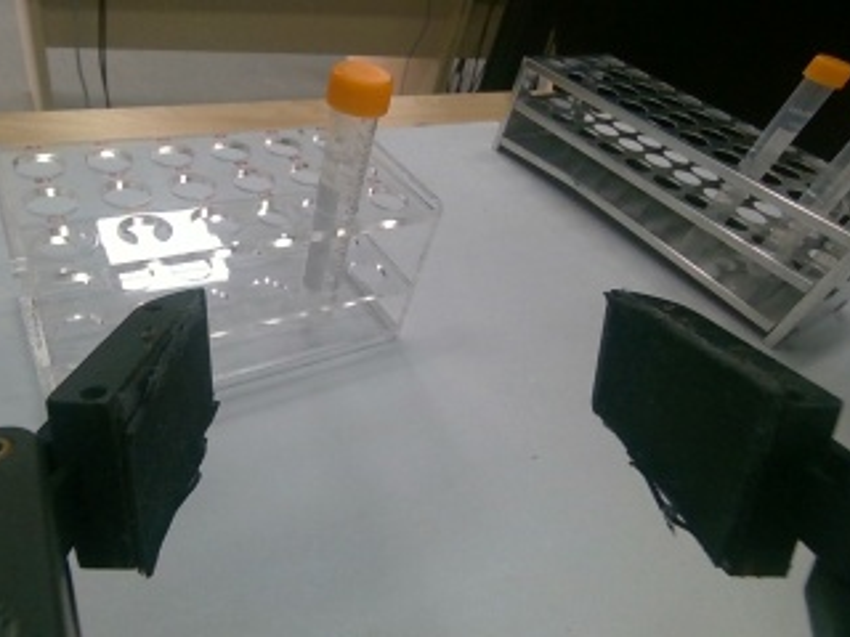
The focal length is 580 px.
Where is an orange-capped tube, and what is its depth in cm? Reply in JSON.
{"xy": [359, 86], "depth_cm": 18.1}
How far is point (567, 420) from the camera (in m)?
0.26
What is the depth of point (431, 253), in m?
0.34
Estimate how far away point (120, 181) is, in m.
0.21
